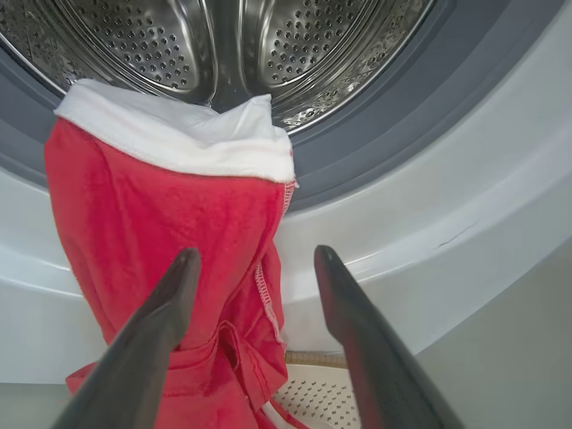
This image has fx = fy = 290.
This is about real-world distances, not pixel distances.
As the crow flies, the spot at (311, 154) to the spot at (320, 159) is 9 mm.
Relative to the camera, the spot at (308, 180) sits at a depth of 200 mm.
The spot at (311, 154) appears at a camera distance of 209 mm.
